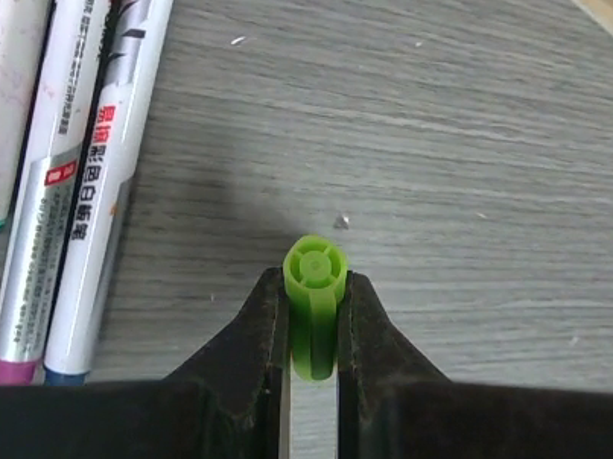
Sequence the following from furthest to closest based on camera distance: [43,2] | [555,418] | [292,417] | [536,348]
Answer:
[536,348] → [292,417] → [43,2] → [555,418]

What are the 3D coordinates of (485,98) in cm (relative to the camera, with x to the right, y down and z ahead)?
(5.0, -3.7, 16.5)

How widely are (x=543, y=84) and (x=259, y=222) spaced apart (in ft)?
0.30

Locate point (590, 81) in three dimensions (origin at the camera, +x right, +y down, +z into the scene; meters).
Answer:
(0.086, -0.045, 0.177)

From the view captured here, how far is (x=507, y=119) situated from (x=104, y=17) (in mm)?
112

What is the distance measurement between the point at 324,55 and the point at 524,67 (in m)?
0.06

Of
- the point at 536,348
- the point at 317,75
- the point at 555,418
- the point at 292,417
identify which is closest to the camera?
the point at 555,418

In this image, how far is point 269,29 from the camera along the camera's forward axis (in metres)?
0.14

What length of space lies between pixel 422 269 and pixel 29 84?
0.368ft

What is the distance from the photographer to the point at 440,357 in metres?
0.18

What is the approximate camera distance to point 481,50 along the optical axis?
6.32 inches

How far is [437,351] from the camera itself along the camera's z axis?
0.18 m

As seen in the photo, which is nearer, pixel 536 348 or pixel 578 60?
pixel 578 60

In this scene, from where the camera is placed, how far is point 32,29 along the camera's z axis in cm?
11.4

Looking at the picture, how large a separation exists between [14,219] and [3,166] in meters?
0.01

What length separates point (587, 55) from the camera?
0.17m

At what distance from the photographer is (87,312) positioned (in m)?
0.13

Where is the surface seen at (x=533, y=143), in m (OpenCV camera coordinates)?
(0.068, -0.026, 0.175)

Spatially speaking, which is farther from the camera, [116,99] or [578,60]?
[578,60]

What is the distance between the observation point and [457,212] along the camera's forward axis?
172 mm

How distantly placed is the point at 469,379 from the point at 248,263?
0.09 meters

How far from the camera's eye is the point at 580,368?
21.0 centimetres

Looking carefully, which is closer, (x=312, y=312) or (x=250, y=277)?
(x=312, y=312)
